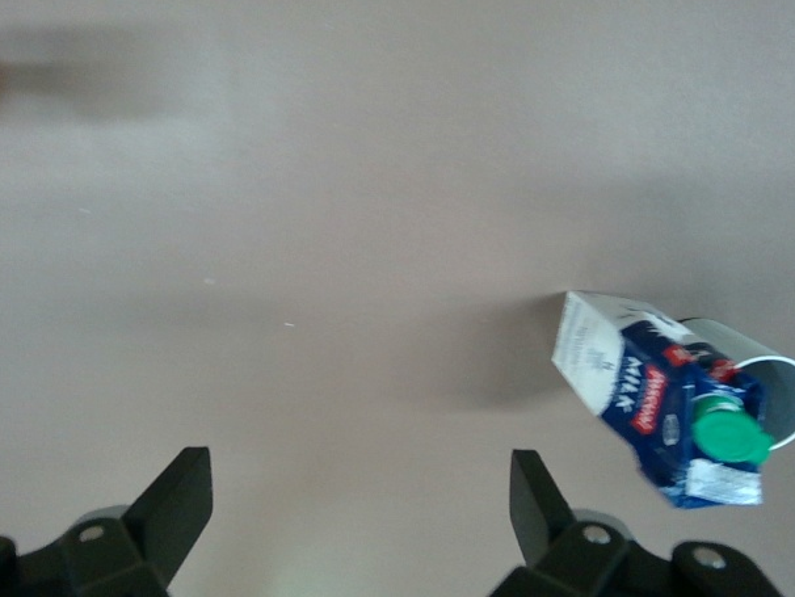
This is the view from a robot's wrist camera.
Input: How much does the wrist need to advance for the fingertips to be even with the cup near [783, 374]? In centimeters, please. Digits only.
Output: 23.7
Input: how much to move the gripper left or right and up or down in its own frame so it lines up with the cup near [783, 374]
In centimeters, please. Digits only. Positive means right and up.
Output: (+32.2, -2.8)
